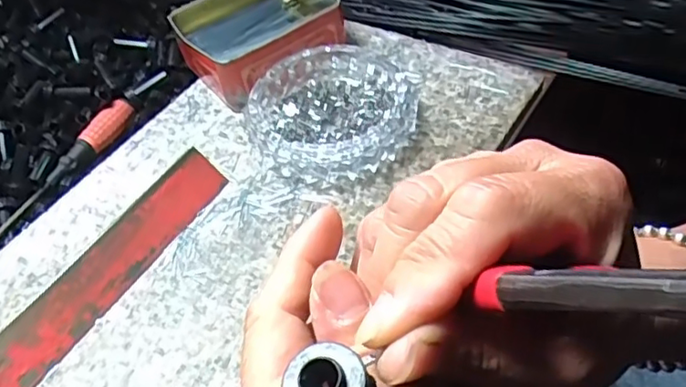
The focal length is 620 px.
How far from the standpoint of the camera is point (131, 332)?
14.78 inches

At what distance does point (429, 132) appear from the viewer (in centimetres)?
45.9

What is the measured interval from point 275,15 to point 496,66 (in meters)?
0.20

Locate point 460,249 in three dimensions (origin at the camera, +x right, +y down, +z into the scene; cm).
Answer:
(2.7, 1.3, 13.9)

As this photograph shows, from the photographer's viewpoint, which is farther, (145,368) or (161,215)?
(161,215)

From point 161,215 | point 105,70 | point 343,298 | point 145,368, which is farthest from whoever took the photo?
point 105,70

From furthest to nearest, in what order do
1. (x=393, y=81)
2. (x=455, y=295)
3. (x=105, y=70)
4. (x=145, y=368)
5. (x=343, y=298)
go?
(x=105, y=70), (x=393, y=81), (x=145, y=368), (x=343, y=298), (x=455, y=295)

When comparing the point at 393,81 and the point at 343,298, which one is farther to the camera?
the point at 393,81

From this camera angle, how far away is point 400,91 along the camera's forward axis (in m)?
0.46

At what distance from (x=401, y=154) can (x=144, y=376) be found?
22.7 cm

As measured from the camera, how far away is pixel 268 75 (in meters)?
0.47

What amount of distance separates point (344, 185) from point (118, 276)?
16.1 centimetres

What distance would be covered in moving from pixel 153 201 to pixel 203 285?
7.1 cm

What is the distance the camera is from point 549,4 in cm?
53.3

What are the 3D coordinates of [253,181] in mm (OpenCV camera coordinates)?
(-65, -9, 448)

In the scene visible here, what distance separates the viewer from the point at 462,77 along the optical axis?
19.39 inches

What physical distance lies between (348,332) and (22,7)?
23.01 inches

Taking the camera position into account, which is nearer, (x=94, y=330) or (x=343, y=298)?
(x=343, y=298)

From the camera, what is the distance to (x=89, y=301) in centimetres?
38.0

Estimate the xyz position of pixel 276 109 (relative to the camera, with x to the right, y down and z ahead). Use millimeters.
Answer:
(-51, -64, 472)

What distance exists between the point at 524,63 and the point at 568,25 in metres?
0.06

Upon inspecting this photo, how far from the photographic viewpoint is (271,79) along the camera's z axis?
47.7 cm

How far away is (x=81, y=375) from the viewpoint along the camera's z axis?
36.1 cm
